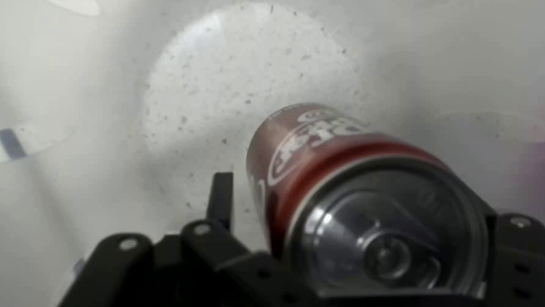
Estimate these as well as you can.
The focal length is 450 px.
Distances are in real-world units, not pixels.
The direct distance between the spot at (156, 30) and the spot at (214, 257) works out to 12 cm.
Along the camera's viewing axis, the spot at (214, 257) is 11 cm out.
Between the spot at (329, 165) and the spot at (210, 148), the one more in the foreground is the spot at (329, 165).
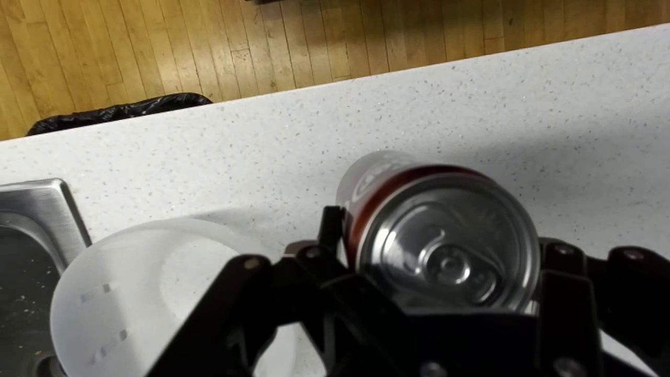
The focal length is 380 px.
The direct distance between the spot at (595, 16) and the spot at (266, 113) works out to 116 cm.
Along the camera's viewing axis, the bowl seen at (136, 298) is 38 cm out.
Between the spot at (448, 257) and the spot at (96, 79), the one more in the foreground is the spot at (448, 257).
